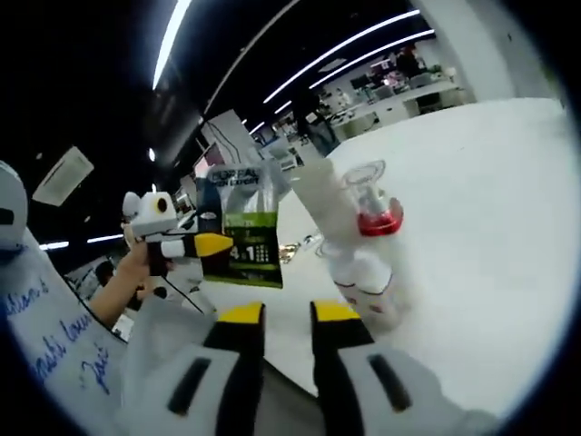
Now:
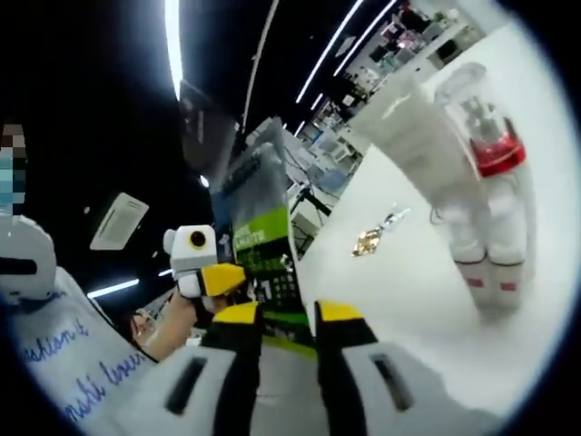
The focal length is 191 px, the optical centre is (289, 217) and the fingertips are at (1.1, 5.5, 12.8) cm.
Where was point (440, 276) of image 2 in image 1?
[333, 291]
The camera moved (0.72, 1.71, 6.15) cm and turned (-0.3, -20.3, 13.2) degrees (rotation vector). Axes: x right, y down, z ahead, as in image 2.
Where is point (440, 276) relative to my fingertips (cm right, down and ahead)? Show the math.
Match in image 1: (333, 291)
Lens distortion: too large to triangulate
Depth ~ 15.6 cm
Right of the camera ~ 17.0 cm
Down from the camera ~ 6.7 cm
From the fingertips = (right, down, depth) - fingertips = (17.0, 6.7, 15.6) - (1.1, 5.5, 12.8) = (15.9, 1.2, 2.8) cm
If I closed now, would that point be between the fingertips? no
